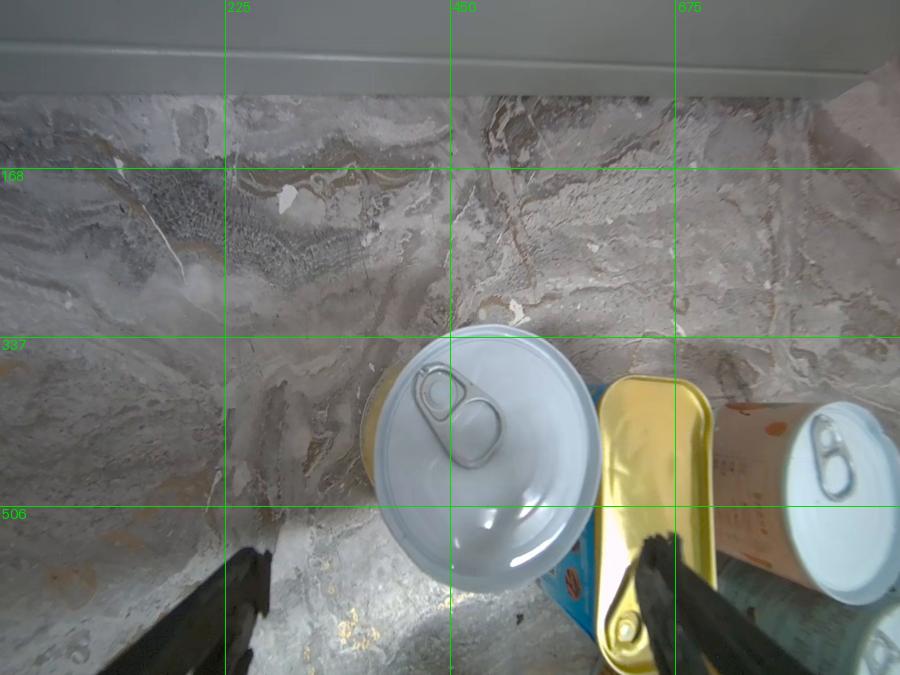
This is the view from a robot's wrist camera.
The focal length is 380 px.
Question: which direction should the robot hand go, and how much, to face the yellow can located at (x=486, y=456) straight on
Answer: Right 0.5in, up 0.3in

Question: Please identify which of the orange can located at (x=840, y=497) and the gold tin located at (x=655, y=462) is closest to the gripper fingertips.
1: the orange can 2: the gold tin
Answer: 2

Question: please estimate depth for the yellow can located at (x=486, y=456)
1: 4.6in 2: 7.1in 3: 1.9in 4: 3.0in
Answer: 1

